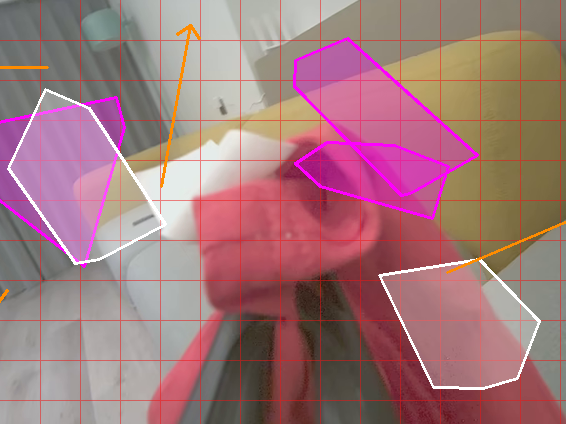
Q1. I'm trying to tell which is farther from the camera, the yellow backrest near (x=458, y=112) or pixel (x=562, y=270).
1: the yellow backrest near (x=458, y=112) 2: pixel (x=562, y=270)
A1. 1

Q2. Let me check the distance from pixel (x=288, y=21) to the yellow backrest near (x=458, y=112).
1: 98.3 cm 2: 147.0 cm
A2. 2

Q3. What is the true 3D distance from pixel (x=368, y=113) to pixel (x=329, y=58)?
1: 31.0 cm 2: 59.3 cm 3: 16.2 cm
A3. 2

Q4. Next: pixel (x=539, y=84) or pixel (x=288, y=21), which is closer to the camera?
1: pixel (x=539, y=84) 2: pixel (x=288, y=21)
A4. 1

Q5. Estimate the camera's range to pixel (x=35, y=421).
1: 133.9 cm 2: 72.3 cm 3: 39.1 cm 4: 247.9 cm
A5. 1

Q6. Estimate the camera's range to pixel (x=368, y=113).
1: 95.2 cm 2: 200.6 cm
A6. 1

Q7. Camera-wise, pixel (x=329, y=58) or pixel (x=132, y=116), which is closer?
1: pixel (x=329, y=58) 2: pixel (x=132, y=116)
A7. 1

